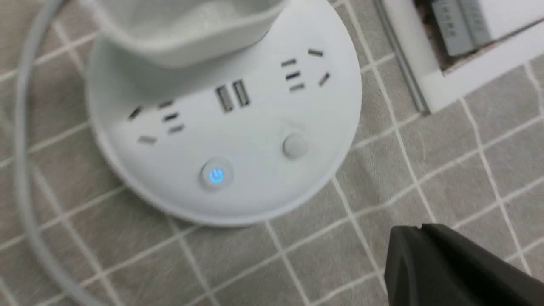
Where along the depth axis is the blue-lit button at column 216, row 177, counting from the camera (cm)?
Estimated at 20.4 cm.
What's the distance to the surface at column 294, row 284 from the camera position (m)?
About 0.229 m from the camera.
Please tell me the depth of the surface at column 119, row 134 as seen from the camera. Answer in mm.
Looks like 194 mm.
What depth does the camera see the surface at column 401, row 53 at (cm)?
Somewhere near 21.7 cm.
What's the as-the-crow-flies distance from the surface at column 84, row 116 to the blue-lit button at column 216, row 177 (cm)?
Somewhere around 7.8 cm.
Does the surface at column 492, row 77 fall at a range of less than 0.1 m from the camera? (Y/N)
N
